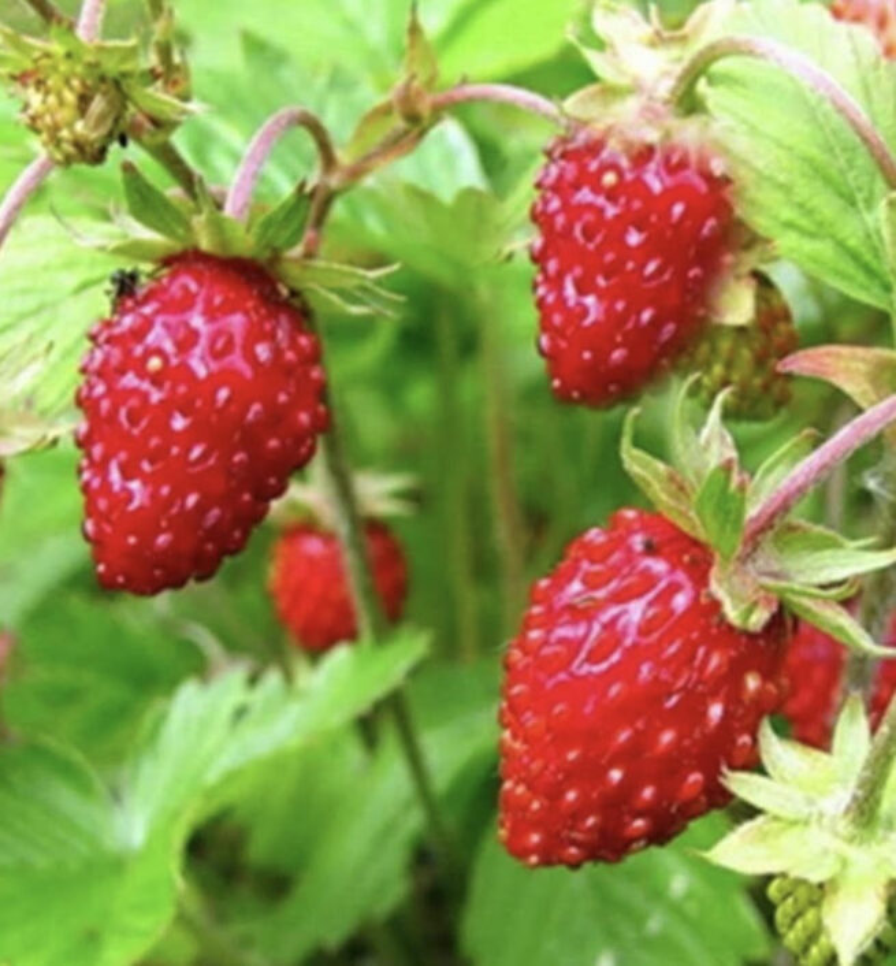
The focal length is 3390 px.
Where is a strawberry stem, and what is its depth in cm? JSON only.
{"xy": [375, 619], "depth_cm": 22.4}
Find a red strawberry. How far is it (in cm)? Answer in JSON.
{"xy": [627, 698], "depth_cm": 16.3}
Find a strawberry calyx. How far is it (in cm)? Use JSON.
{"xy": [242, 238], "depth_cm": 17.5}
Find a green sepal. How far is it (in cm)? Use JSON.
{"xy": [777, 850], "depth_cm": 15.9}
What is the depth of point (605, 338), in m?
0.174
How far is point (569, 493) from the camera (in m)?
0.279
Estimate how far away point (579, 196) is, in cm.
17.6
